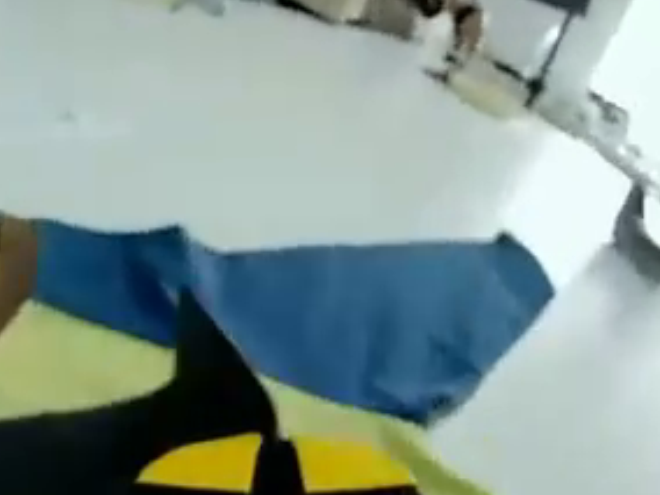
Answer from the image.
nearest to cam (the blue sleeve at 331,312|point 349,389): point 349,389
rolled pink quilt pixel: not found
